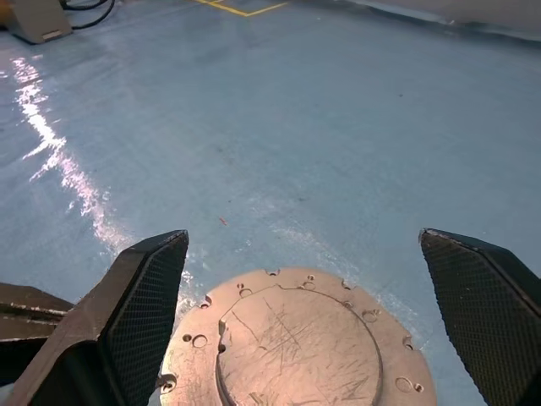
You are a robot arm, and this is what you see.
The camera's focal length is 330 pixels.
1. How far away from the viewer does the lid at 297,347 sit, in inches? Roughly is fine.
4
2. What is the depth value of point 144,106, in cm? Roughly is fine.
39
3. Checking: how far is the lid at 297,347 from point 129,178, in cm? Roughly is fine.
24
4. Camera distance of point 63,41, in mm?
599
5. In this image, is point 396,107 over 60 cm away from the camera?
no
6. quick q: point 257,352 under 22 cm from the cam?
yes
